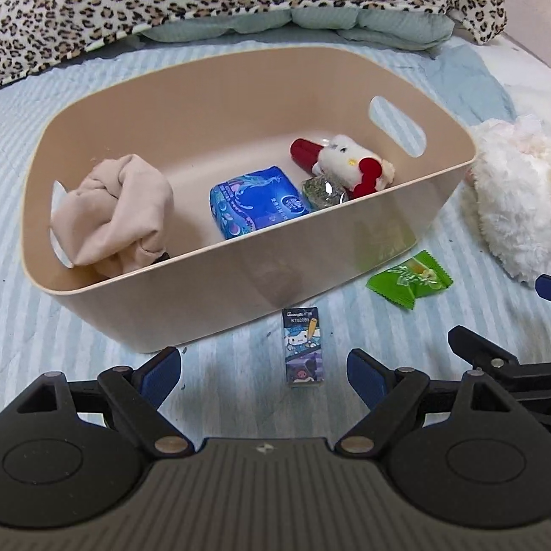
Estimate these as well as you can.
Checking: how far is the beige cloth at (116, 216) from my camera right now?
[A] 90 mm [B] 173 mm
B
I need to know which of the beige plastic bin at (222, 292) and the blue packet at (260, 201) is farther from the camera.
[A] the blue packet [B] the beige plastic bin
A
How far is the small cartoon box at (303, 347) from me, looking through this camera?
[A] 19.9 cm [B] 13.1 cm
A
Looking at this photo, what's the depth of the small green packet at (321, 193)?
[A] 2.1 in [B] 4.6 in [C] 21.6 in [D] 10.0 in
D
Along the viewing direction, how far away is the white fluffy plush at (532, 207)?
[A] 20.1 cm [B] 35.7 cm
A
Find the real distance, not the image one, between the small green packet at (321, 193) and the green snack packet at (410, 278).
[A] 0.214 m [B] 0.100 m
B
